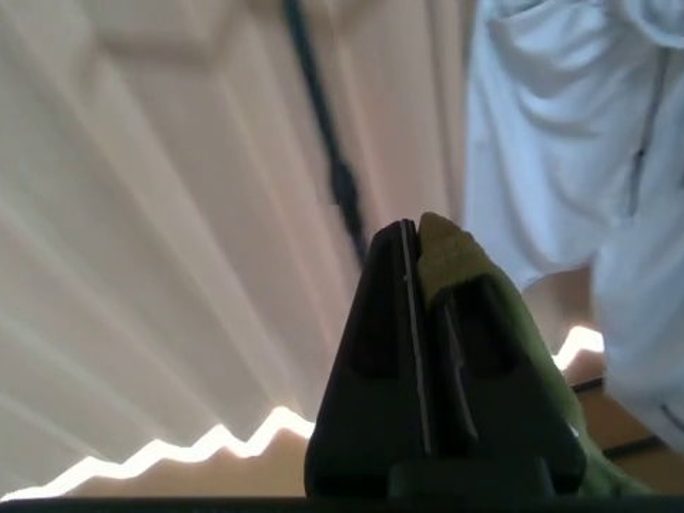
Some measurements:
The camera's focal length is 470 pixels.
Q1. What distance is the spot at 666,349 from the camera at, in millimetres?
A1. 708 millimetres.

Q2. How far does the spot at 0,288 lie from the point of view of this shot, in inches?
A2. 30.9 inches.

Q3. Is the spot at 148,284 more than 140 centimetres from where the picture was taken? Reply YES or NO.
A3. NO.

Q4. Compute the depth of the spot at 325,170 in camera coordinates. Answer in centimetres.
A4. 71.7 centimetres.

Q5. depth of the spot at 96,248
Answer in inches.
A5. 30.0 inches.

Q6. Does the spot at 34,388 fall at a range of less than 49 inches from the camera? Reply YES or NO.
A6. YES.

